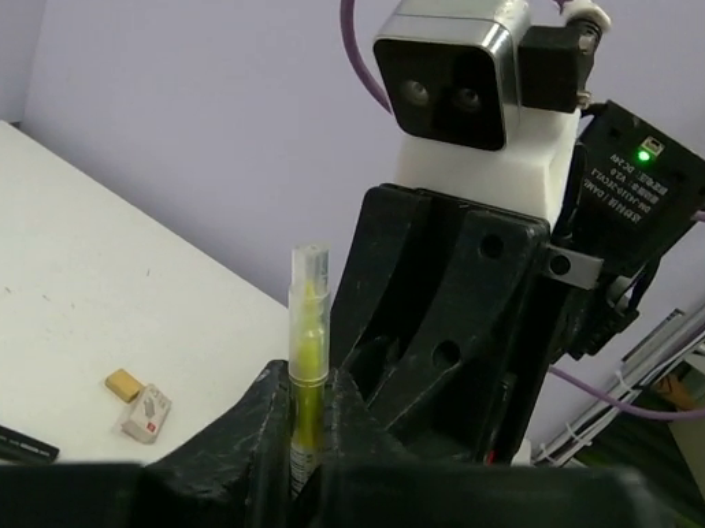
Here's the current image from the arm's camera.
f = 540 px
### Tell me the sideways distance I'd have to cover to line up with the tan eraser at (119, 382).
left: 0.209 meters

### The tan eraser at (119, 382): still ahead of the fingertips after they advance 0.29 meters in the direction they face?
no

